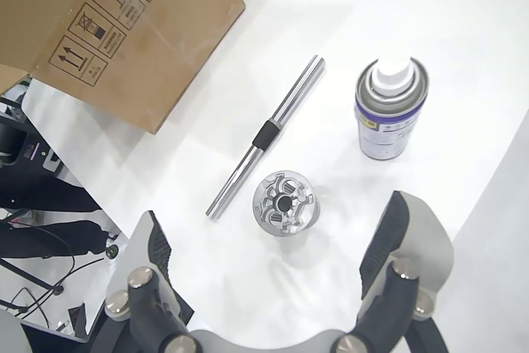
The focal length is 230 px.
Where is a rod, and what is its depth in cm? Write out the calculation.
Position in the image: (265, 136)
Opposite edges: (208, 217), (321, 58)
Size in pixels = √((321 - 208)² + (217 - 58)²) = 195 px
Physical size ≈ 23.0 cm
Depth = focal length · physical size / size in pixels = 230 · 23.0 / 195 = 27.1 cm
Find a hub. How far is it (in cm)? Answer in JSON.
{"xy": [286, 210], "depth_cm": 20.4}
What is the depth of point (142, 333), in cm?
6.5
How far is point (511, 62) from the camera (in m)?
0.204
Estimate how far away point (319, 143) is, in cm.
26.1
